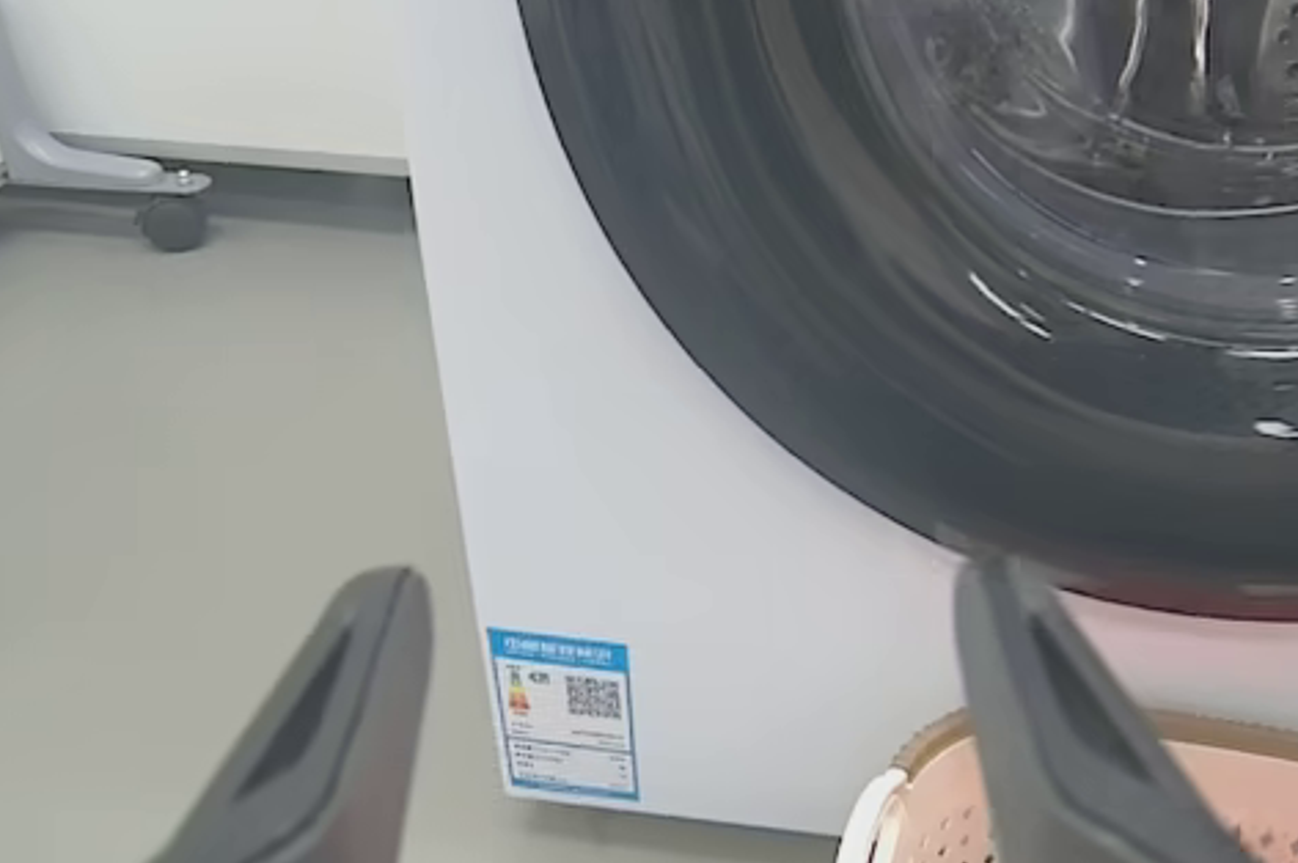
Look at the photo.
At what distance from the camera does the blue sticker appear?
Options: 287 mm | 592 mm
592 mm
Before the grasp: does the blue sticker fit within a 28 mm grip aperture?
Options: Yes | No
No
